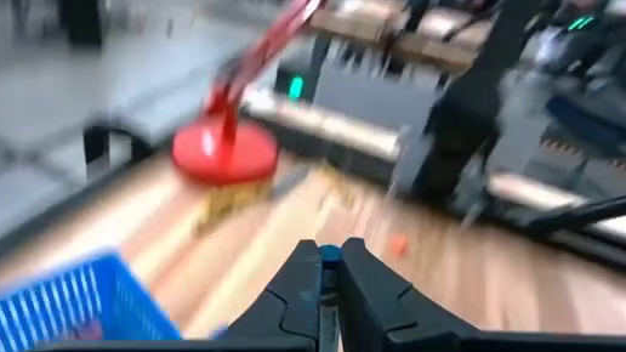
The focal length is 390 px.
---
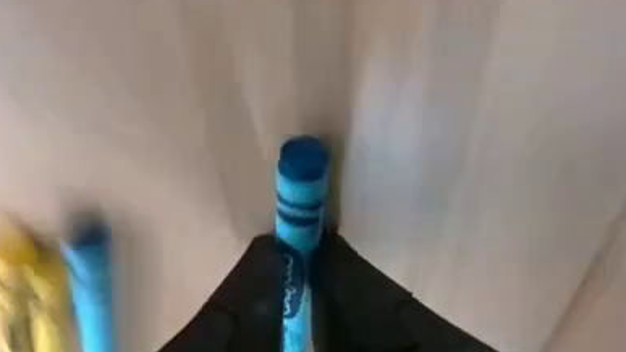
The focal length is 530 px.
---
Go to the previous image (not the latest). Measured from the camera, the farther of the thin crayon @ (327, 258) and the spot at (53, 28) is the spot at (53, 28).
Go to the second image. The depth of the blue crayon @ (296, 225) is 9.4 centimetres.
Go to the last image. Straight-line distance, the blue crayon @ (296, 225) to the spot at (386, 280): 1.9 centimetres.
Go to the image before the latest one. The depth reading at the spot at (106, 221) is 40.9 centimetres.
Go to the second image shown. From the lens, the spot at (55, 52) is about 7.2 centimetres away.
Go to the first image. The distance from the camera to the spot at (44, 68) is 266.1 centimetres.
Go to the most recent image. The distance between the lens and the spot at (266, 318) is 7.0 centimetres.
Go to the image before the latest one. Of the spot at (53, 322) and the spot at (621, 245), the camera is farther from the spot at (621, 245).
